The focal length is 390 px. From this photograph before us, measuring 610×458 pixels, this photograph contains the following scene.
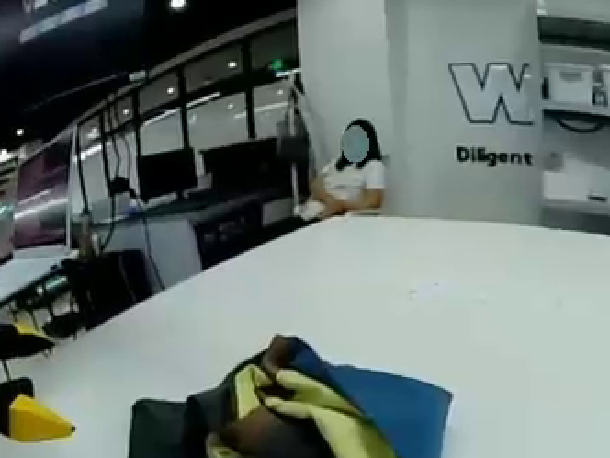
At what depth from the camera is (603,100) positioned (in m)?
1.594

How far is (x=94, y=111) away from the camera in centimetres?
519.3

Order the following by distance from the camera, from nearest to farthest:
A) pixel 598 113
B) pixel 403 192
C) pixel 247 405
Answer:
pixel 247 405 < pixel 598 113 < pixel 403 192

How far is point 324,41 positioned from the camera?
263.9 cm

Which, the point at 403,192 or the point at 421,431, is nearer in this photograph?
the point at 421,431

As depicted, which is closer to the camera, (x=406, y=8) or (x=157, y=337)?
(x=157, y=337)

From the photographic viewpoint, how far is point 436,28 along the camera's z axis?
247.7 cm

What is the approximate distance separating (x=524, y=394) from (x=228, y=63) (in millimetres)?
4249

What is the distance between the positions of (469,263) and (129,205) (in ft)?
8.925

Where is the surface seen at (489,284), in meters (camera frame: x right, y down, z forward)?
(0.301, 0.081, 0.582)

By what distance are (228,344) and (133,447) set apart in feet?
0.673

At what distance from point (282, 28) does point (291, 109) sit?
4.552 feet

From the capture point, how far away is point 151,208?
2.771m

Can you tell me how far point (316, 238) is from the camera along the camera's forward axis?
3.411ft

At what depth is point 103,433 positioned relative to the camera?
323mm

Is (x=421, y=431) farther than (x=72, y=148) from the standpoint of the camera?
No

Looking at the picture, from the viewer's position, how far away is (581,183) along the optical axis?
1749 millimetres

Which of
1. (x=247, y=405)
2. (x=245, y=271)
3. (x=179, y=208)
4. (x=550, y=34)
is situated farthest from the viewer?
(x=179, y=208)

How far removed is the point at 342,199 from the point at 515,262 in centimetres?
162.3

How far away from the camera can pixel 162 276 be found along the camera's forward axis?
2.450m

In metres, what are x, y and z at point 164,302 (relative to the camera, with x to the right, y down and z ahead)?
(-0.267, 0.125, 0.691)

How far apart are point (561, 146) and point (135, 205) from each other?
3.028 metres

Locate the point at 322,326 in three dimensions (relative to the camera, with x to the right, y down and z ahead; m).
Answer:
(0.023, 0.128, 0.501)
